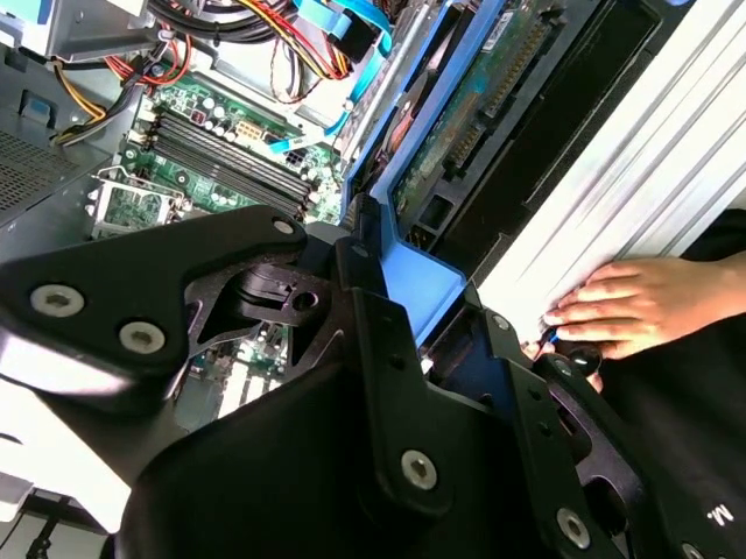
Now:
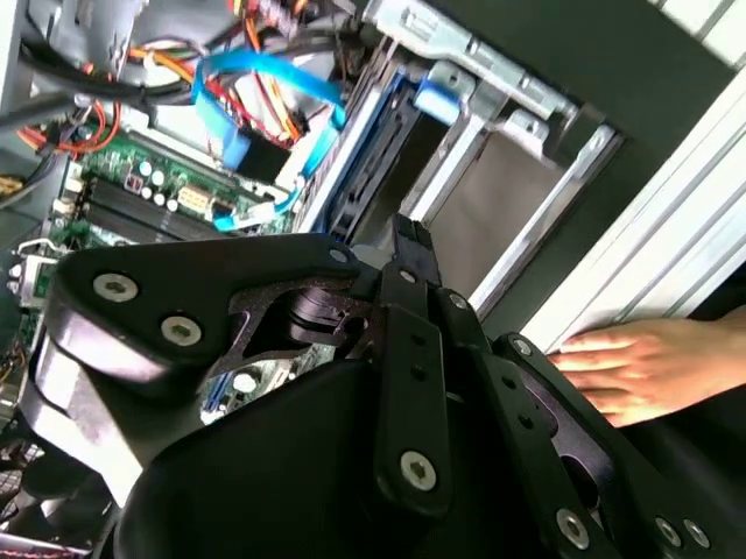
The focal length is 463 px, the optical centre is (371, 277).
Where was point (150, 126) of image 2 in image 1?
[213, 68]
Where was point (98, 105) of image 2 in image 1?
[174, 44]
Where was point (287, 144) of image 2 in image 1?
[335, 77]
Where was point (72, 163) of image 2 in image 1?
[145, 99]
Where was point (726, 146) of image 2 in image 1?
[714, 91]
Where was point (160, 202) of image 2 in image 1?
[220, 133]
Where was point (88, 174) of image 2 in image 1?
[158, 108]
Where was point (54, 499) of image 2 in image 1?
hidden
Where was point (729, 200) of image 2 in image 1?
[717, 143]
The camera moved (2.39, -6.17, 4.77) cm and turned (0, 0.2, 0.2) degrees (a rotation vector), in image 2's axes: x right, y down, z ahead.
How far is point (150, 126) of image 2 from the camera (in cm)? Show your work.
Same point in image 1: (213, 68)
Lens distortion: small
Without the rotation = (213, 68) rotated by (0, -0.2, -0.2) degrees = (210, 68)
Shift in x = 210 − 150 = 60 px
Pixels from centre = 210 − 371 = -161 px
Depth = (focal length × move right − pixels from centre × move ahead) / shift = (463 × 2.39 − (-161) × 4.77) / 60 = (1106.57 − (-767.97)) / 60 = 1874.54 / 60 = 31.2 cm
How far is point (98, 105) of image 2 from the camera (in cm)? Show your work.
Same point in image 1: (174, 44)
Lens distortion: small
Without the rotation = (174, 44) rotated by (0, -0.2, -0.2) degrees = (171, 44)
Shift in x = 171 − 98 = 73 px
Pixels from centre = 171 − 371 = -200 px
Depth = (focal length × move right − pixels from centre × move ahead) / shift = (463 × 2.39 − (-200) × 4.77) / 73 = (1106.57 − (-954)) / 73 = 2060.57 / 73 = 28.2 cm
